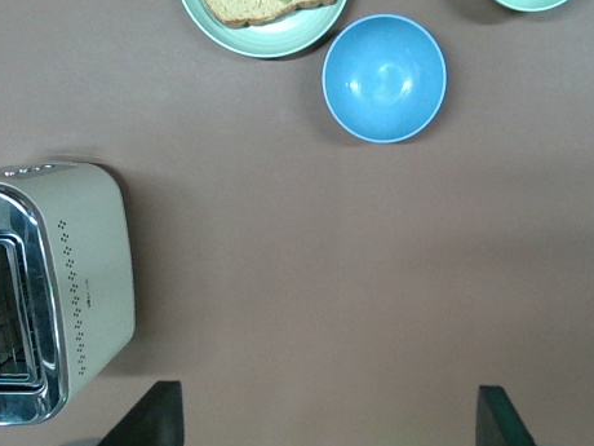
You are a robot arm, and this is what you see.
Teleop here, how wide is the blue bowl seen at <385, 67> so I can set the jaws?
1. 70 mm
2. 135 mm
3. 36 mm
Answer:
2
